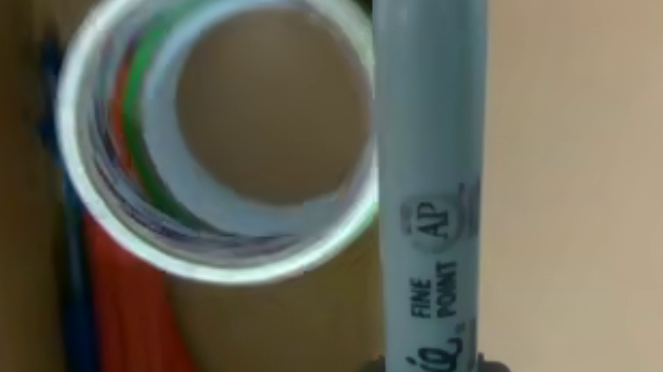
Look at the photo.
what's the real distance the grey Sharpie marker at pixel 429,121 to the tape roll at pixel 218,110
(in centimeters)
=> Looks like 20.8cm.
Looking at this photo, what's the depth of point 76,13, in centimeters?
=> It's about 26.4cm away.
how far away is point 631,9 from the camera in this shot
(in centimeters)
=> The depth is 26.7cm.
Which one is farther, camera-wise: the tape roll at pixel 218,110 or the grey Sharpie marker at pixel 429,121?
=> That would be the tape roll.
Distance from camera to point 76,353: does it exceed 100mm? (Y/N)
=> Y
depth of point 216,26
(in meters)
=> I'd estimate 0.266m.
